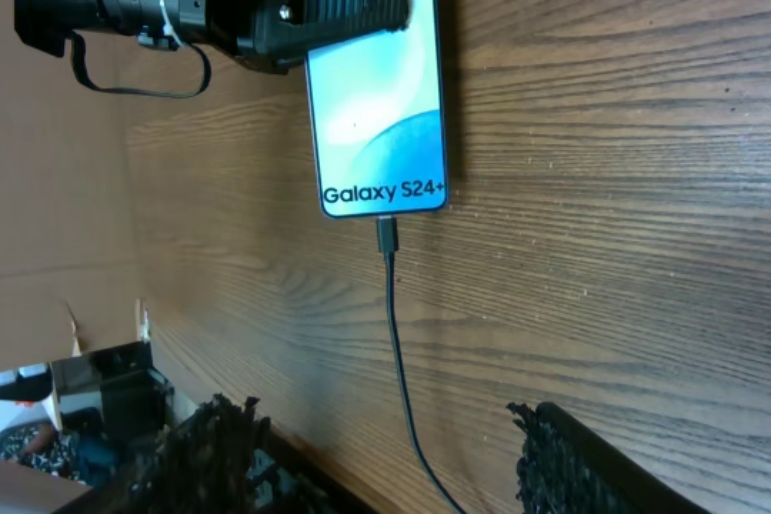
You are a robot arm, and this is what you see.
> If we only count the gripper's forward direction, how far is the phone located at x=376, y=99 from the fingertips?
about 7.8 in
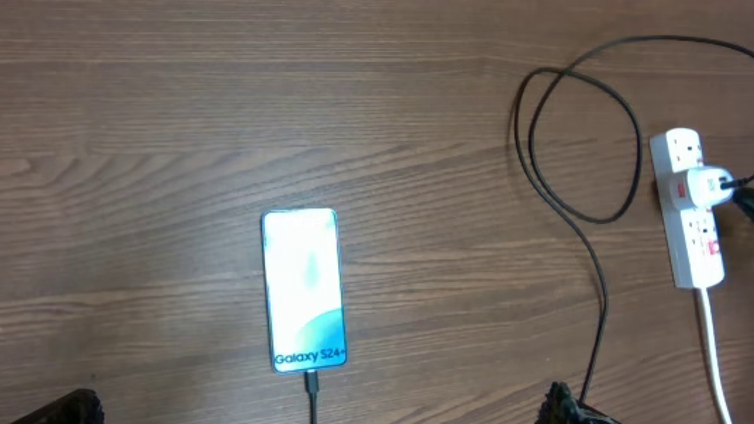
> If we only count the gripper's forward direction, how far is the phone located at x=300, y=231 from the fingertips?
about 13.7 in
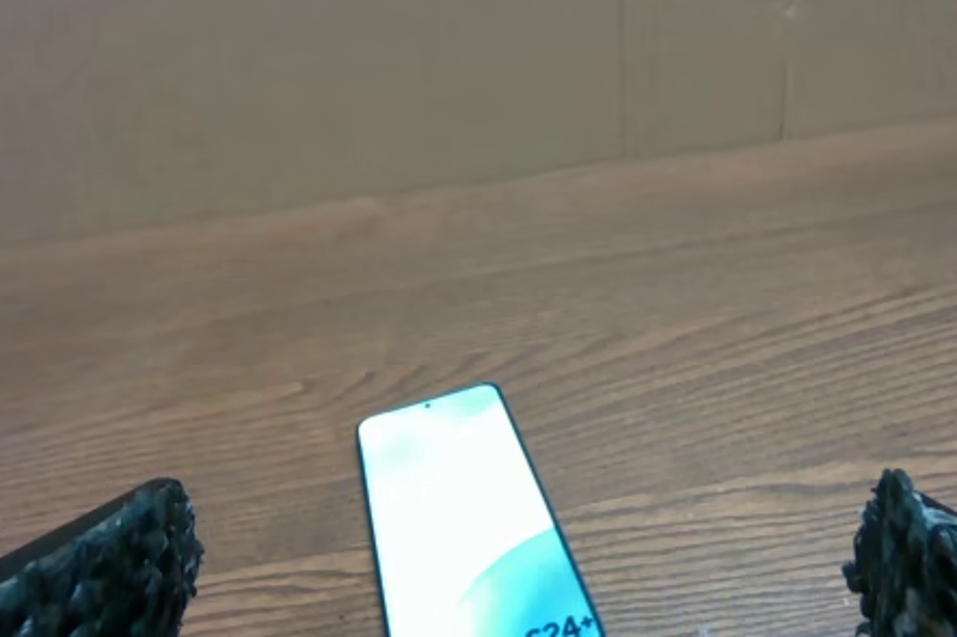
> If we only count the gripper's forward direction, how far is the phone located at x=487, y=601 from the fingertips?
about 4.3 in
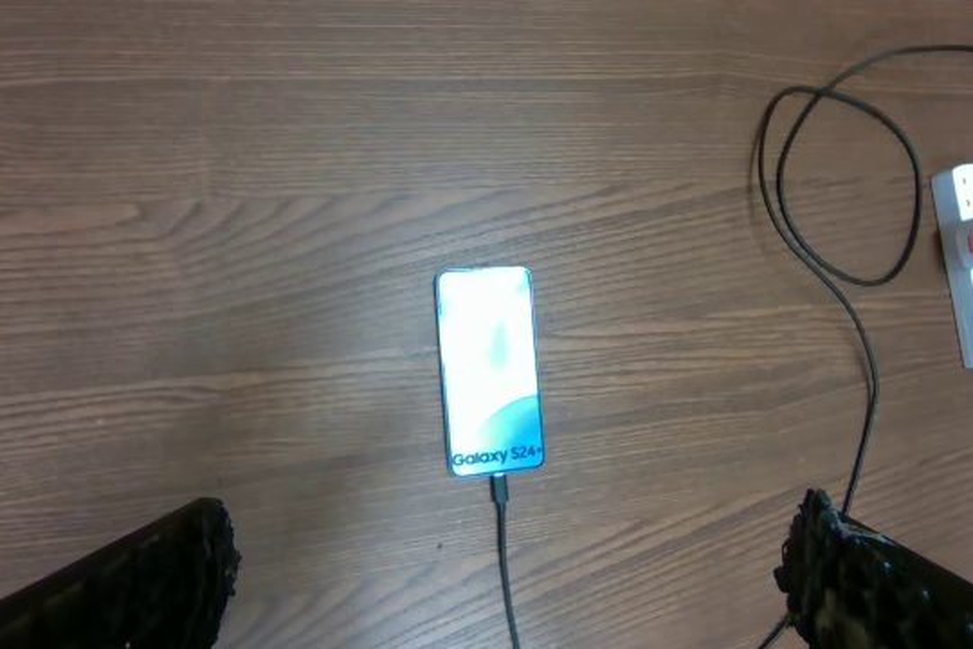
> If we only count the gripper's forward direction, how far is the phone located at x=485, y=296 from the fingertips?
about 13.7 in
